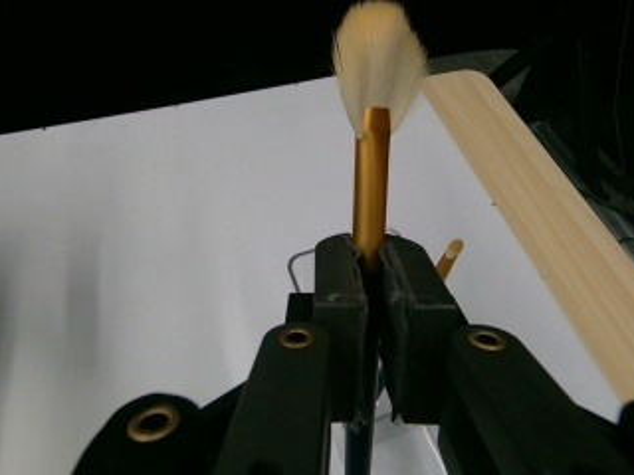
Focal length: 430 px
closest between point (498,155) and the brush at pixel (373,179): the brush at pixel (373,179)
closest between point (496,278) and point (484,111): point (496,278)
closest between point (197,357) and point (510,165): point (197,357)
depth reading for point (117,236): 349 mm
